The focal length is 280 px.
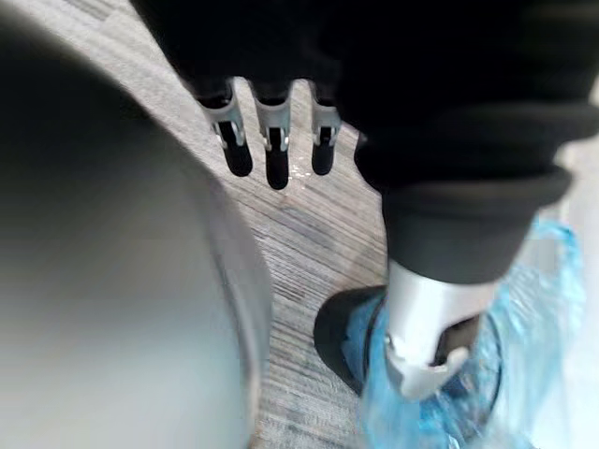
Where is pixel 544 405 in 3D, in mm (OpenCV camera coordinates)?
(309, 227, 370)

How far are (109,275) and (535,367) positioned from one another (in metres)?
0.454

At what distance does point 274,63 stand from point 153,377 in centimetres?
10.9

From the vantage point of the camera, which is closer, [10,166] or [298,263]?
[10,166]

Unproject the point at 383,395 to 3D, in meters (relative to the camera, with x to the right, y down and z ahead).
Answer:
(0.077, 0.168, 0.294)

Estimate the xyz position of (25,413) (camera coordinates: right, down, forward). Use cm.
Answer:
(-7.5, 4.8, 7.3)

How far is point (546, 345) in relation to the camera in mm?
347

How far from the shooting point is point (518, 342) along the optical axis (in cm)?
35.6

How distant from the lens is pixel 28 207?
3.07 inches

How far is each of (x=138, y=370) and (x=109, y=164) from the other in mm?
73

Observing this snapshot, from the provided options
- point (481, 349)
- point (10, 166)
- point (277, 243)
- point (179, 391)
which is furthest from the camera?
point (277, 243)

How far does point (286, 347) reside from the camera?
0.544m

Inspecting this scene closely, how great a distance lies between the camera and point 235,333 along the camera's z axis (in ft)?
0.480

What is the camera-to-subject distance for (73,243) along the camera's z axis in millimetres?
85

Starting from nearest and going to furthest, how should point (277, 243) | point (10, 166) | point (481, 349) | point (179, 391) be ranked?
1. point (10, 166)
2. point (179, 391)
3. point (481, 349)
4. point (277, 243)

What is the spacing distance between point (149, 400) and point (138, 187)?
7.8 cm

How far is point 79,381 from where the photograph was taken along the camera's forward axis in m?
0.083

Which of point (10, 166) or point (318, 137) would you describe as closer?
point (10, 166)

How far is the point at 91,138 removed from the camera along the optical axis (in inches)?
3.82

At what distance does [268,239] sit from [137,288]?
0.471m

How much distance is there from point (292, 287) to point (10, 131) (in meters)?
0.512

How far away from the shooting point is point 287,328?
550 millimetres

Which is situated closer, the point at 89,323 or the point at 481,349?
the point at 89,323
